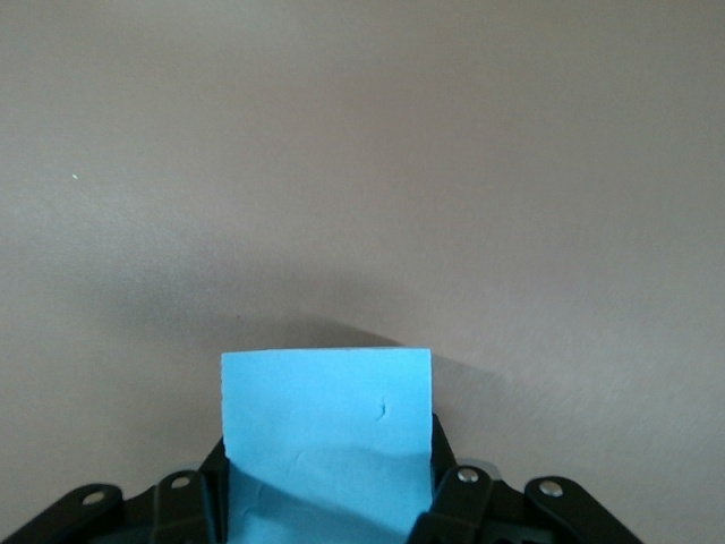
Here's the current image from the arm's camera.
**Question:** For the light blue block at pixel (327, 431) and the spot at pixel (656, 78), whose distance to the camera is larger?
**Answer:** the spot at pixel (656, 78)

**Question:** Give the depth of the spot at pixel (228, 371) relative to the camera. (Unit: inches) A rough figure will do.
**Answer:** 5 inches

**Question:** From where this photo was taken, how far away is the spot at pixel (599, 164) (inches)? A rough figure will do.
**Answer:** 8 inches

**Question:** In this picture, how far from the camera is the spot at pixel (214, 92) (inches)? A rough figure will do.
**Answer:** 9 inches

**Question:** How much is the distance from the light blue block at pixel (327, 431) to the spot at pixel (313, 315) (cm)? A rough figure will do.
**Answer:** 8 centimetres

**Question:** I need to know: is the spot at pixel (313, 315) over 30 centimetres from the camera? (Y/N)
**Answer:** N

